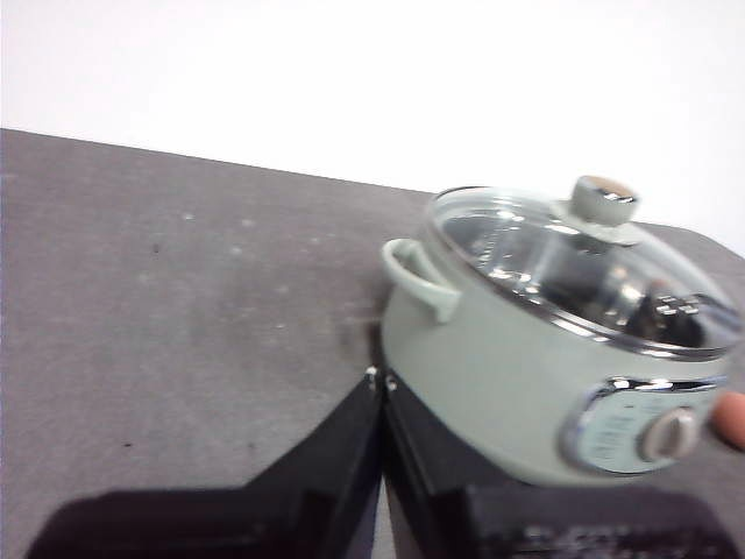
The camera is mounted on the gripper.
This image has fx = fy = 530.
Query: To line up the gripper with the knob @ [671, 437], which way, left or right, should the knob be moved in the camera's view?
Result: left
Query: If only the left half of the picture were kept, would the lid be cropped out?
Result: yes
